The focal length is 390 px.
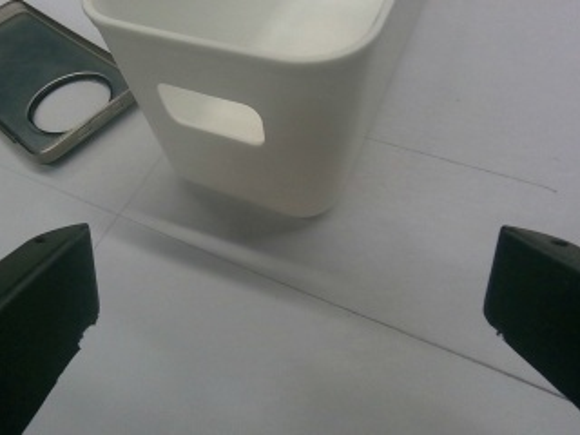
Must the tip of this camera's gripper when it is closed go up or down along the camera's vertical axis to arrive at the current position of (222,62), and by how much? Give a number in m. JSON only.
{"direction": "up", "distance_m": 0.053}

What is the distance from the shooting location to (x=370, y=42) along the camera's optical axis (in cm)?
10.5

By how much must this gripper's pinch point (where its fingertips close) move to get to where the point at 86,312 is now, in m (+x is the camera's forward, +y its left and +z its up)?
(-0.032, 0.042, -0.012)

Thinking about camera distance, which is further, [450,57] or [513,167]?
[450,57]

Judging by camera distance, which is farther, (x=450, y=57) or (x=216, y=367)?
(x=450, y=57)

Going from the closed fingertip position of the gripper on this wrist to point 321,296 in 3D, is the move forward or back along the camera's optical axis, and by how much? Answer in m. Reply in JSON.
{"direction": "forward", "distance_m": 0.057}

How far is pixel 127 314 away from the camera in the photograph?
0.166 metres

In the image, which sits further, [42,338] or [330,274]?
[330,274]

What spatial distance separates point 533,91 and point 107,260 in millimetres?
243

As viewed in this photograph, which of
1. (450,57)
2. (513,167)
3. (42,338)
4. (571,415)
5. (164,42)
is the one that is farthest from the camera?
(450,57)

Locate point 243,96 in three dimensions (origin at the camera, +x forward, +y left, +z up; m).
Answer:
(0.121, 0.015, 0.037)

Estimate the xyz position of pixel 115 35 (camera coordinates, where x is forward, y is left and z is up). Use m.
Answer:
(0.119, 0.055, 0.058)

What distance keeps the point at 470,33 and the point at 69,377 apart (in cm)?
29.0

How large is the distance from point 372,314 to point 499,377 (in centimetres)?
5.0

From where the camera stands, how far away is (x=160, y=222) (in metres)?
0.190

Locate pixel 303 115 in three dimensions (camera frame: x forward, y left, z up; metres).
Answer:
(0.121, -0.004, 0.031)

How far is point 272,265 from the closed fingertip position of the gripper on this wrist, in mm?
66

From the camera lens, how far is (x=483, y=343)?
160 millimetres

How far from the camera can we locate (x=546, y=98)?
22.7 centimetres

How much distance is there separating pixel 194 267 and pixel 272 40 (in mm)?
159

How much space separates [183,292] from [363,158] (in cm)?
11.2

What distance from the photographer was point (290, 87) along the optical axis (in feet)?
0.365

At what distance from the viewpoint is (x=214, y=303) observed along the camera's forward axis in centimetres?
16.8

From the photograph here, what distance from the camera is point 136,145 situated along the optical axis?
8.49 inches

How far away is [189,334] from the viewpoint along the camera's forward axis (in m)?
0.162

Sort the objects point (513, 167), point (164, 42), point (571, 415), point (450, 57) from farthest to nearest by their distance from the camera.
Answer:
point (450, 57), point (513, 167), point (571, 415), point (164, 42)

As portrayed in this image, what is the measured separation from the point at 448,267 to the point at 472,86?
11.6 centimetres
